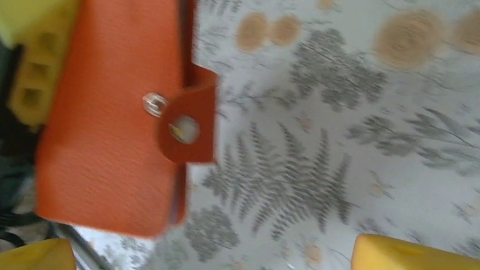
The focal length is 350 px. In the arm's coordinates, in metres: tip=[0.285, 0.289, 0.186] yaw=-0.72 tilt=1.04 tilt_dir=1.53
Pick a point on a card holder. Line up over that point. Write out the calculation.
Card holder: at (111, 97)
Going straight down, the gripper lands at: (421, 234)
Gap right in the picture ≈ -0.045 m
Gap up in the picture ≈ 0.055 m
Picture right, in the arm's axes = (cos(yaw), sin(yaw)) = (cos(-0.72), sin(-0.72)) = (0.752, -0.659)
Picture up, in the arm's axes = (-sin(yaw), cos(yaw)) = (0.659, 0.752)
Move = gap right × picture right + gap up × picture up = -0.045 × (0.752, -0.659) + 0.055 × (0.659, 0.752) = (0.002, 0.071) m
Goal = tip + move = (0.285, 0.289) + (0.002, 0.071) = (0.287, 0.360) m
Distance to move = √(0.002² + 0.071²) = 0.071 m
Lined up already (within 0.02 m)? 0.071 ≥ 0.02, so no
